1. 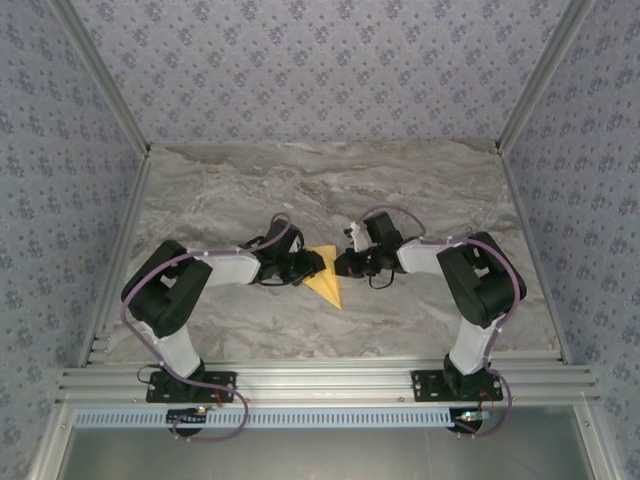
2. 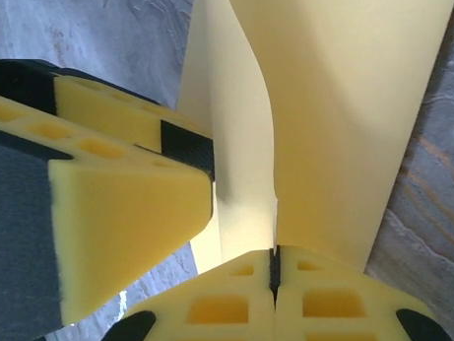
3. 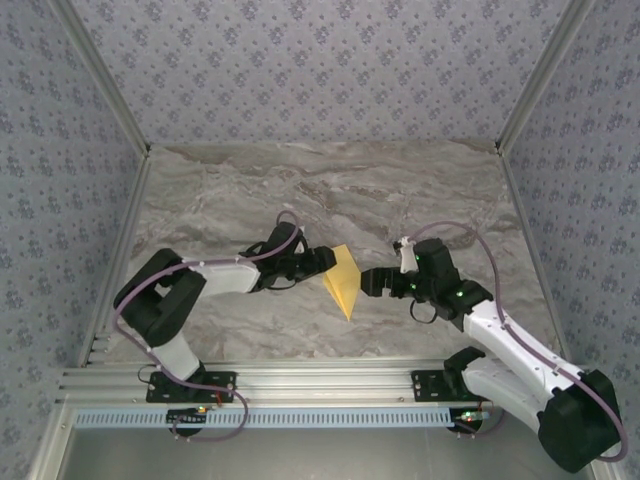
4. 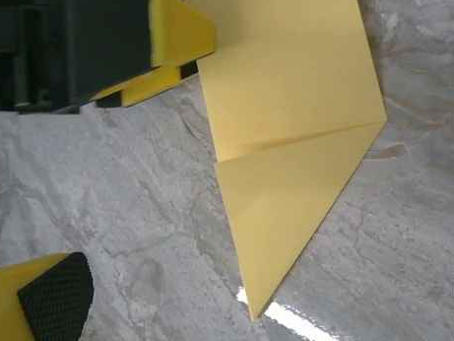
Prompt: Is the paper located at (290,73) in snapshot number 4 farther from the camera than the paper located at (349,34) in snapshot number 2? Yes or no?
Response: yes

